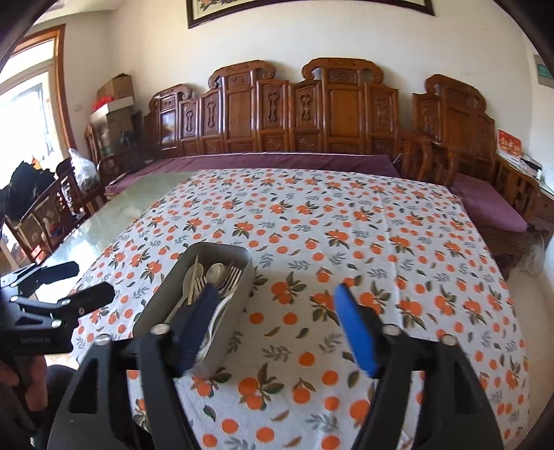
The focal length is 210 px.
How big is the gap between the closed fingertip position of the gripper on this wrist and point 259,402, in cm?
17.7

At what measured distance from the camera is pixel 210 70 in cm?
122.0

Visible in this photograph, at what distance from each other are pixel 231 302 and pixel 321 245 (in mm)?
220

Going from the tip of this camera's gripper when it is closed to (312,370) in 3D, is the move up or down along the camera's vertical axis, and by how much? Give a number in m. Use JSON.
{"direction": "down", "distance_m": 0.134}

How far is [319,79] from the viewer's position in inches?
42.35

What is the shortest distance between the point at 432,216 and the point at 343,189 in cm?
27.1

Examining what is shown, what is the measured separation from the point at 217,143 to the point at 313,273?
1407 mm

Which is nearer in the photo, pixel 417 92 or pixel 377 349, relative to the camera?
pixel 377 349

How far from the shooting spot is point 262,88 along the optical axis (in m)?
1.192

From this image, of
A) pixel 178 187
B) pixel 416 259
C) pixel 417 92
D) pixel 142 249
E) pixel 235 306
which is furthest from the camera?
pixel 417 92

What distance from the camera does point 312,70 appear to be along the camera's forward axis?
104.4 centimetres

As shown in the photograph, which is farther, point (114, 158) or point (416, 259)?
point (114, 158)

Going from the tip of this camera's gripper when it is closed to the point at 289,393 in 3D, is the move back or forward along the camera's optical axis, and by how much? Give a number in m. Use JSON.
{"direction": "forward", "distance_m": 0.072}

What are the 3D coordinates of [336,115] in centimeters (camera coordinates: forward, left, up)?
(113.7, -37.2, 73.0)

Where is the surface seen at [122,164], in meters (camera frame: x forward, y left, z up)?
(1.445, 1.344, 0.602)

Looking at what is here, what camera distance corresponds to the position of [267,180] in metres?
0.679

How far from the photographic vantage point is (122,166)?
1.446 meters

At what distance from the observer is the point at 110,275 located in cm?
37.9

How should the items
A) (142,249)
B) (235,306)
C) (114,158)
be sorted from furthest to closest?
(114,158), (142,249), (235,306)

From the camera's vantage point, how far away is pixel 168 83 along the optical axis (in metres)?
1.345

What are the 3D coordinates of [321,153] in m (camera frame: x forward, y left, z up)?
(1.204, -0.275, 0.480)

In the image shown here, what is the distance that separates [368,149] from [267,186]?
0.874 meters

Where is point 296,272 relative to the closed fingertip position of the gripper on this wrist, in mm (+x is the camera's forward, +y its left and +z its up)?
(231, -34, -29)

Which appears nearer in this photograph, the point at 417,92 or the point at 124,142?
the point at 417,92

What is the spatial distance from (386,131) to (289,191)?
938mm

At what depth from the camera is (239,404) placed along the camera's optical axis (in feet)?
0.631

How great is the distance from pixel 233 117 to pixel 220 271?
1350 millimetres
